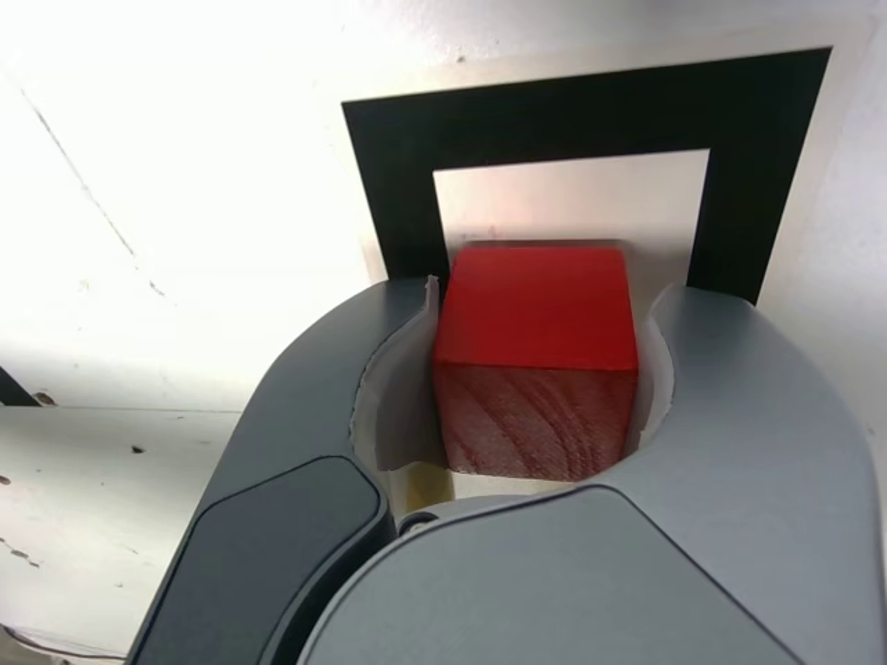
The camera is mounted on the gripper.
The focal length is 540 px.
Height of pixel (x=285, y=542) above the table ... 9 cm
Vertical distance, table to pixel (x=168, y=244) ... 0 cm
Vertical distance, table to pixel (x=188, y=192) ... 0 cm
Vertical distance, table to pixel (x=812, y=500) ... 8 cm
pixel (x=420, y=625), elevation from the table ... 10 cm
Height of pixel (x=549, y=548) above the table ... 9 cm
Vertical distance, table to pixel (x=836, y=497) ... 8 cm
